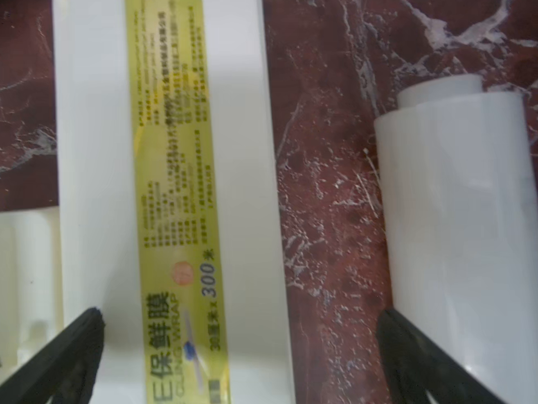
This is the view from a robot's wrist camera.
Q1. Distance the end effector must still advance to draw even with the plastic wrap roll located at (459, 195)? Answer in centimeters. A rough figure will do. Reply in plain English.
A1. Ignoring sideways offset, the plastic wrap roll located at (459, 195) is ahead of the fingertips along the gripper's pointing direction by 6 cm.

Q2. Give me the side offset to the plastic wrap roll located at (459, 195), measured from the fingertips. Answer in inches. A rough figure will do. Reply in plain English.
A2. The lateral offset of the plastic wrap roll located at (459, 195) from the gripper fingertips is 4 in to the right.

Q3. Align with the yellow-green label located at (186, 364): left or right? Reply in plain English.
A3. The yellow-green label located at (186, 364) lies to the gripper's left.

